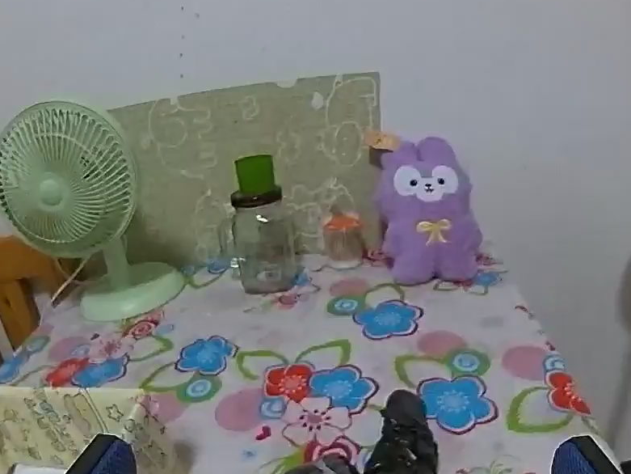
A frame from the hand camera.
If you tore the picture into two strips with a vertical tear separating the green lid from the purple plush rabbit, which strip would the green lid be on, the left or right strip?
Answer: Left
To slide the purple plush rabbit to the horizontal centre of the photo, which way should it move, left or right?
Answer: Left
